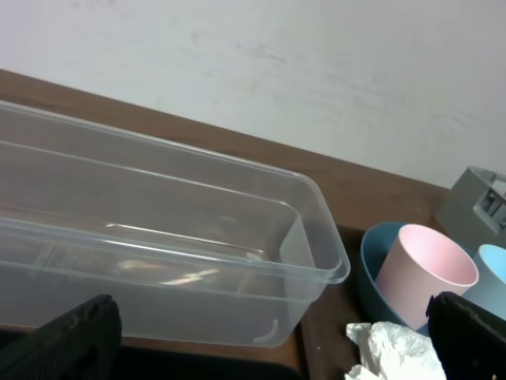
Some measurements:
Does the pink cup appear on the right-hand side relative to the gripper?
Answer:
yes
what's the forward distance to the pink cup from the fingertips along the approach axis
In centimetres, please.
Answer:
15.1 cm
